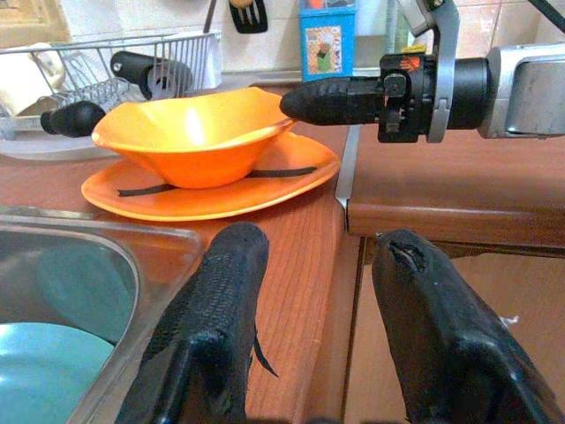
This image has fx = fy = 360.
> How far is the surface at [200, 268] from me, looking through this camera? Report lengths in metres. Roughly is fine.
0.08 metres
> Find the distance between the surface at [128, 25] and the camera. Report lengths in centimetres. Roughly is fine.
83 centimetres
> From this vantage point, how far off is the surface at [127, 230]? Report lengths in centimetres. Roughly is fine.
28 centimetres
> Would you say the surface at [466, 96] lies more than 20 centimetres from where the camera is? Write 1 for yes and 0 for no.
1
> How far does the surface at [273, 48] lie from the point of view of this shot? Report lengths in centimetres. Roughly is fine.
79 centimetres
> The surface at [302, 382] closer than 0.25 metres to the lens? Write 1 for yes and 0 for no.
1
